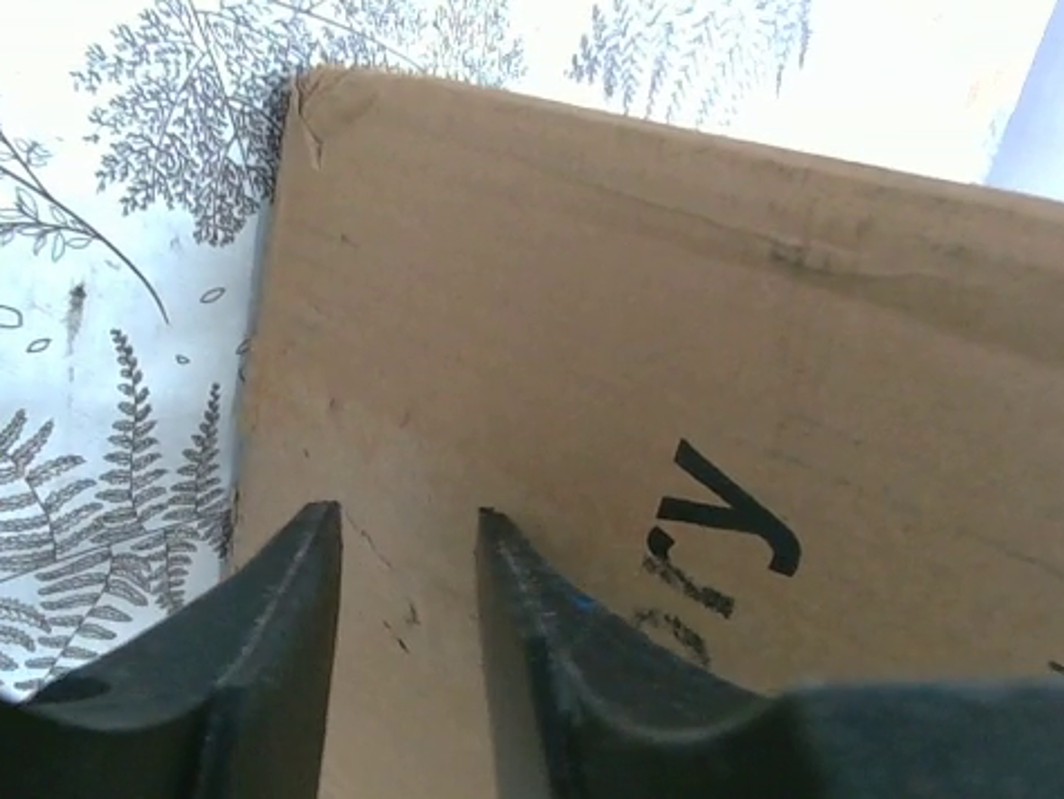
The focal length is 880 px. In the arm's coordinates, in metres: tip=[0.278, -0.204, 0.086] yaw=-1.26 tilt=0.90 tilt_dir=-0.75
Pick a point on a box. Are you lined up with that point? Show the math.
Box: pixel (809, 407)
Where the gripper would land if lowered straight down: (185, 409)
Error right in the picture ≈ 0.014 m
Error up in the picture ≈ 0.035 m
Picture right, in the arm's axes = (cos(yaw), sin(yaw)) = (cos(-1.26), sin(-1.26)) = (0.306, -0.952)
Picture up, in the arm's axes = (-sin(yaw), cos(yaw)) = (0.952, 0.306)
Move = error right × picture right + error up × picture up = 0.014 × (0.306, -0.952) + 0.035 × (0.952, 0.306) = (0.038, -0.003) m
Goal = tip + move = (0.278, -0.204) + (0.038, -0.003) = (0.316, -0.207) m
Distance to move = √(0.038² + (-0.003)²) = 0.038 m
Lined up (within 0.02 m)? 0.038 ≥ 0.02, so no
